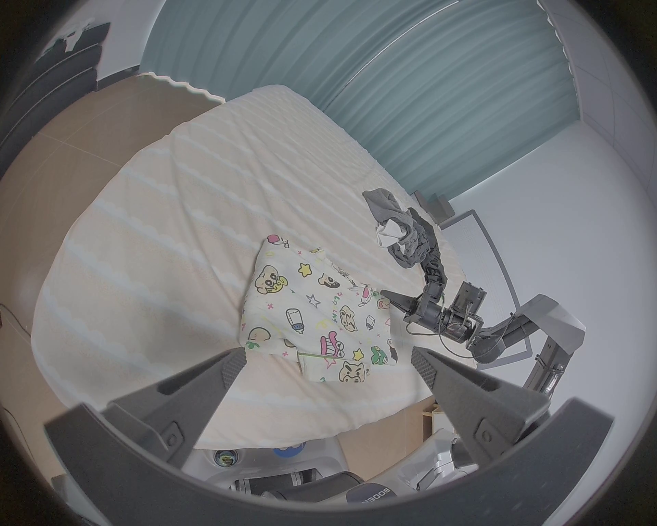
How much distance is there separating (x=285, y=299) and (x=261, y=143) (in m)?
0.438

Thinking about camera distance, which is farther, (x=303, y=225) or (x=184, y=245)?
(x=303, y=225)

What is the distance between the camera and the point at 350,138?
1.033m

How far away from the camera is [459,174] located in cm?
152.3

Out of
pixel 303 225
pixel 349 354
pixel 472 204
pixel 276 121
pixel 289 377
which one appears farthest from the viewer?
pixel 472 204

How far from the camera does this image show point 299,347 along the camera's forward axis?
0.773ft

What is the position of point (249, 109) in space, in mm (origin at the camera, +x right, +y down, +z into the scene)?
(-271, -533, 462)

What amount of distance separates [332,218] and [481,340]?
0.464m

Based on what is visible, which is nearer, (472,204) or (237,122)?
(237,122)

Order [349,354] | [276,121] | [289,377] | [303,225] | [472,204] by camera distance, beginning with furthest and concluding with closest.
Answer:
[472,204] → [276,121] → [303,225] → [349,354] → [289,377]

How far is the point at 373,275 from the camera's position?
497 millimetres

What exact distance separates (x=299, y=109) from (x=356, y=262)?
0.867 m

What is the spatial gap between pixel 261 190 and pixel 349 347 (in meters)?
0.354

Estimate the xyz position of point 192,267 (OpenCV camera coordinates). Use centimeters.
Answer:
(-18.8, 0.6, 20.9)

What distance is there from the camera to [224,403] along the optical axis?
0.534 ft

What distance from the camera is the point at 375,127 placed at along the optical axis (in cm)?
121.3

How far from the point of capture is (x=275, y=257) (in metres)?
0.260

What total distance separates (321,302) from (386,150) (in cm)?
163.3

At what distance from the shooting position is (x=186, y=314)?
180 millimetres

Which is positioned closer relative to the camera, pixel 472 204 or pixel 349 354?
pixel 349 354

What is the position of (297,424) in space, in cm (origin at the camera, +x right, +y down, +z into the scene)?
(-4.6, 23.9, 20.5)

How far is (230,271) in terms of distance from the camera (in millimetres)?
245

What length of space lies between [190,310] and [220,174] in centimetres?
26.6
